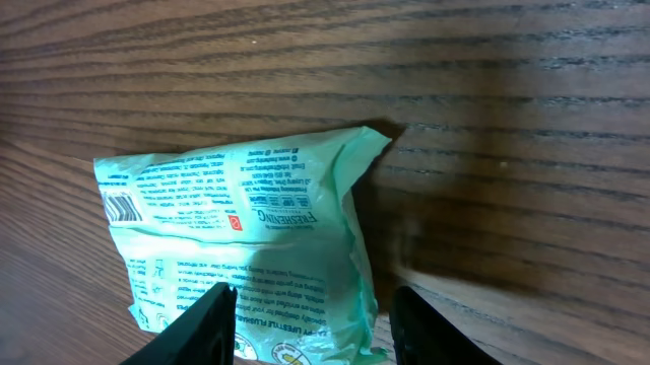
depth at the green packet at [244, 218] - 100 millimeters
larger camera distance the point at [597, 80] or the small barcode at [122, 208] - the small barcode at [122, 208]
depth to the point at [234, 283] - 105 millimeters
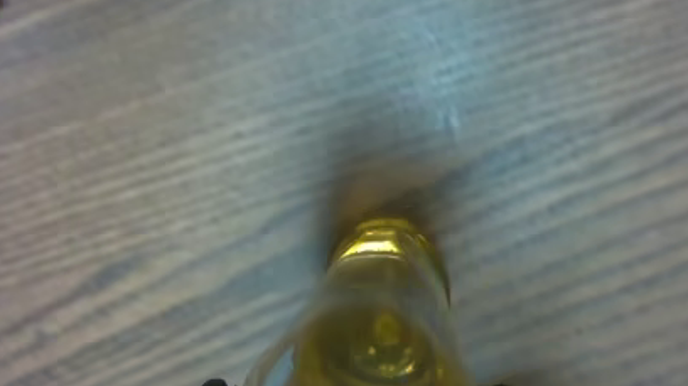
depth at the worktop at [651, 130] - 189 millimeters
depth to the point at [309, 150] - 204 millimeters
